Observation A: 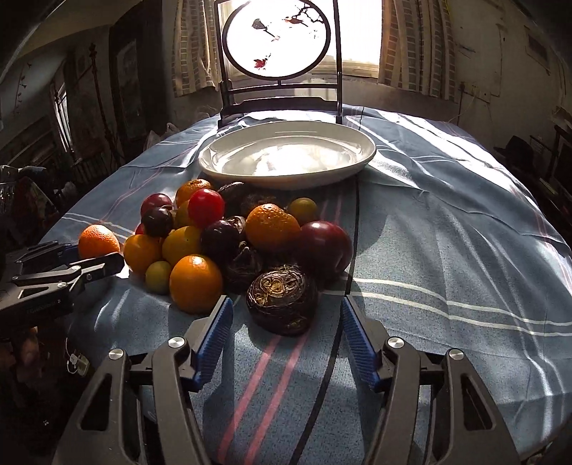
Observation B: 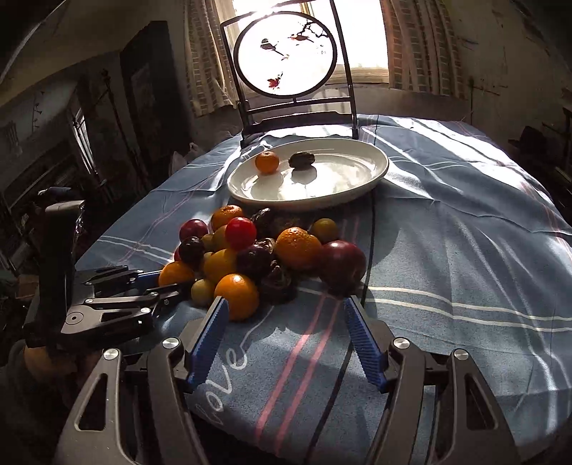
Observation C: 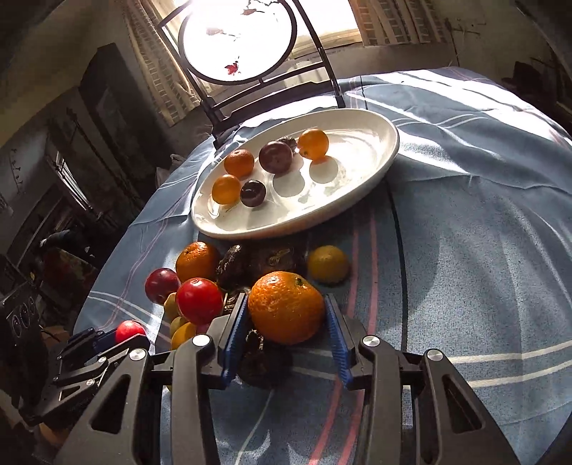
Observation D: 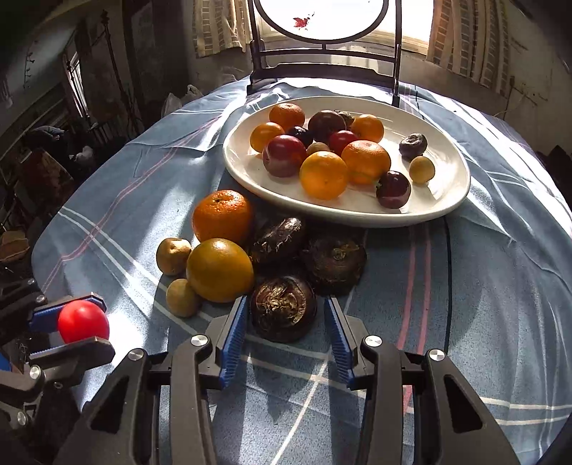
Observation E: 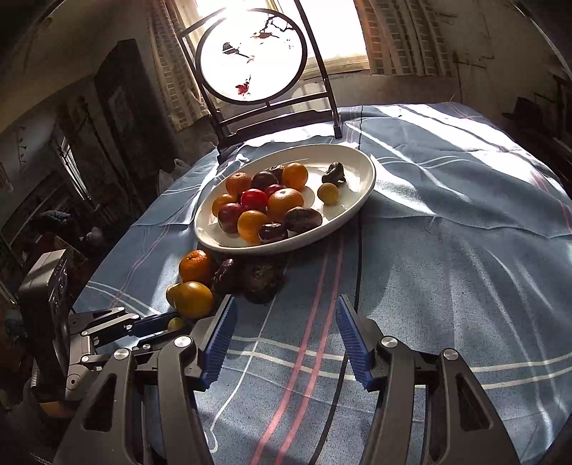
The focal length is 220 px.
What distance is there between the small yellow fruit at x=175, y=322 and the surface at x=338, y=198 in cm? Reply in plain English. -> My estimate is 23 cm.
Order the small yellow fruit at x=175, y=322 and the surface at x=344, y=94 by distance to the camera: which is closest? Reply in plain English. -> The small yellow fruit at x=175, y=322 is nearer.
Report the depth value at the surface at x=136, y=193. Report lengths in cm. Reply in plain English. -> About 179 cm.
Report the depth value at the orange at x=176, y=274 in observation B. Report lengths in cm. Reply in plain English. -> Close to 19 cm.
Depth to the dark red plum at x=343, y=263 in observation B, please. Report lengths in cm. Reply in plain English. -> Maybe 16 cm.
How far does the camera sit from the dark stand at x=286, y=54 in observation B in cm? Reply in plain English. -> 46 cm or so.
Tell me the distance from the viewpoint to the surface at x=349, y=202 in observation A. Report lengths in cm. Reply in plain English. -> Around 23 cm.
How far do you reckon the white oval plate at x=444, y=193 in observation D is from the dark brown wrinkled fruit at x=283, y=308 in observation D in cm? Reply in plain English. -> About 17 cm apart.
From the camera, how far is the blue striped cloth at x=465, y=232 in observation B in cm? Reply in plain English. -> Somewhere near 19 cm.
